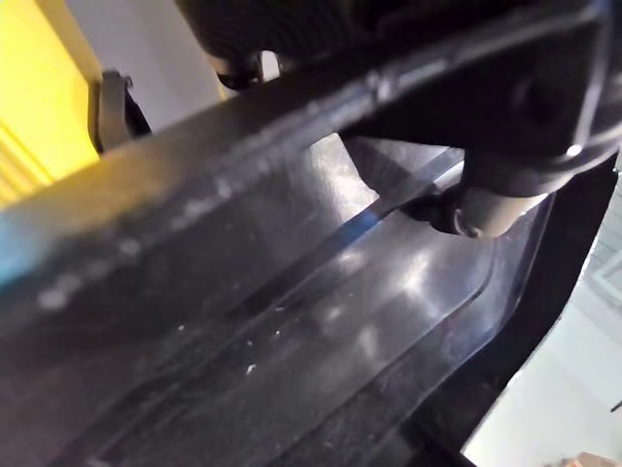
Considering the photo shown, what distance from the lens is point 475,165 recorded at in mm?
64

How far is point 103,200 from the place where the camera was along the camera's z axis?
0.041 meters

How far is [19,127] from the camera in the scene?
19.9 centimetres

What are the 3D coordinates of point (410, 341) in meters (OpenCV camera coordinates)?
(0.044, 0.043, 0.145)

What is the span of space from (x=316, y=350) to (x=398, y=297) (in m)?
0.040

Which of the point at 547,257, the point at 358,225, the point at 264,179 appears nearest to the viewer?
the point at 264,179

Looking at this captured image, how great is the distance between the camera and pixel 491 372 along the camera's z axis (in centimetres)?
18.9

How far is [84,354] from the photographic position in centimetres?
7.0

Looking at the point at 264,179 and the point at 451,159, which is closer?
the point at 264,179

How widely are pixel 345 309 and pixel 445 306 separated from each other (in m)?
0.062

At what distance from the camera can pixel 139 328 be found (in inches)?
2.90

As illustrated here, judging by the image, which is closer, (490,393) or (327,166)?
(327,166)

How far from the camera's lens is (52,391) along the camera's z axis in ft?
0.230

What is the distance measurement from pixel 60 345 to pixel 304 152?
0.070m

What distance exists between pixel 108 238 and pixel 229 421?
8.2cm

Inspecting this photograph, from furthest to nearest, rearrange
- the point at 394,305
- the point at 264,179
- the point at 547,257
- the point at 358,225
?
the point at 547,257 → the point at 394,305 → the point at 358,225 → the point at 264,179

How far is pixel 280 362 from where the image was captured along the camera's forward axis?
0.106 m

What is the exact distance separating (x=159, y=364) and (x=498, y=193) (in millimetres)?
92

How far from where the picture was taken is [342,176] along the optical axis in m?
0.084

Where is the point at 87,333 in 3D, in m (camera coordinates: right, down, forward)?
(-0.051, 0.018, 0.068)

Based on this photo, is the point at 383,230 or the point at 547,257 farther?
the point at 547,257

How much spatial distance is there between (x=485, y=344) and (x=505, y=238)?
7.9 cm

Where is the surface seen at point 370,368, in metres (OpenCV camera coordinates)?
(0.024, 0.053, 0.139)
